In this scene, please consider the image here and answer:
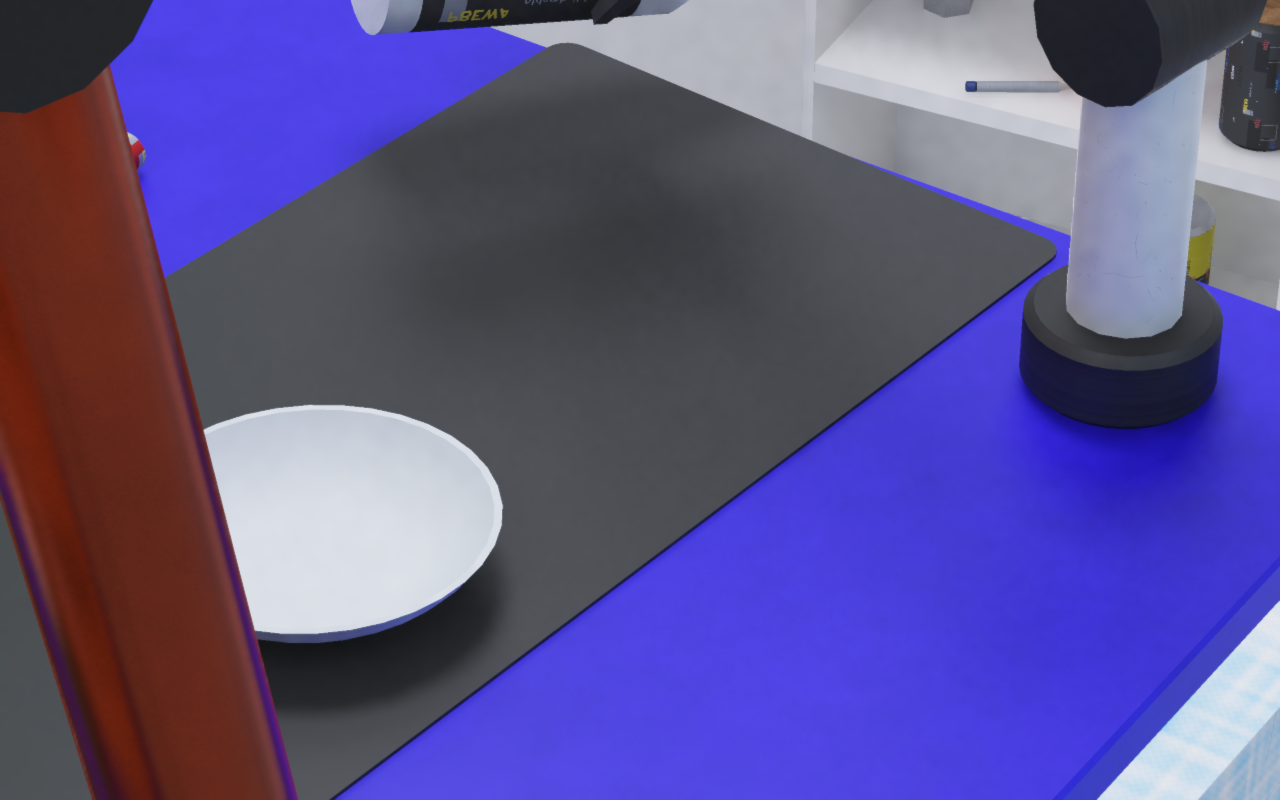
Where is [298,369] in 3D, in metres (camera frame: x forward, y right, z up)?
(1.574, -0.138, 0.012)

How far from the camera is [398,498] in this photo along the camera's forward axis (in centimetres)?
149.0

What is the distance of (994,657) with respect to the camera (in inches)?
56.21

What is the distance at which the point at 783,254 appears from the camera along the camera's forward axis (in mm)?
1645

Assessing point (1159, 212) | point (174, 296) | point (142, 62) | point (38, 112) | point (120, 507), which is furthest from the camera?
point (142, 62)

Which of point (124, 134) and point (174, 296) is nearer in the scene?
point (124, 134)

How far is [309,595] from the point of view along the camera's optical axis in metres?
1.447

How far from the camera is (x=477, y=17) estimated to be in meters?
1.665

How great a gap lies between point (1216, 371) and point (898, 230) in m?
0.170

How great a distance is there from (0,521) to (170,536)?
550 mm

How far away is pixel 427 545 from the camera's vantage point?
1.469 meters

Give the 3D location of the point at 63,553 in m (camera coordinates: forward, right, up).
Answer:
(0.953, -0.141, -0.037)

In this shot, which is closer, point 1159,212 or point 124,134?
point 124,134

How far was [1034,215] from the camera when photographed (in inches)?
132.41

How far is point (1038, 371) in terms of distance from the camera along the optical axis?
60.97 inches

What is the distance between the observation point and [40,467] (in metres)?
0.934

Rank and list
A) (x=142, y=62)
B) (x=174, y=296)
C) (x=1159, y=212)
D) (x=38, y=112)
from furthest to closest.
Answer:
(x=142, y=62) > (x=174, y=296) > (x=1159, y=212) > (x=38, y=112)

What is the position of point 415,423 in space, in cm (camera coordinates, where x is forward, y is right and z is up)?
(149.6, -8.6, -0.9)

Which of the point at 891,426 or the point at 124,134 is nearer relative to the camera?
the point at 124,134

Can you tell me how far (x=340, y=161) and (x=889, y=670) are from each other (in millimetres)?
416

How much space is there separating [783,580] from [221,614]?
506 millimetres

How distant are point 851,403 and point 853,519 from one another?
0.245 feet

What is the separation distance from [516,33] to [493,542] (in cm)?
142.1
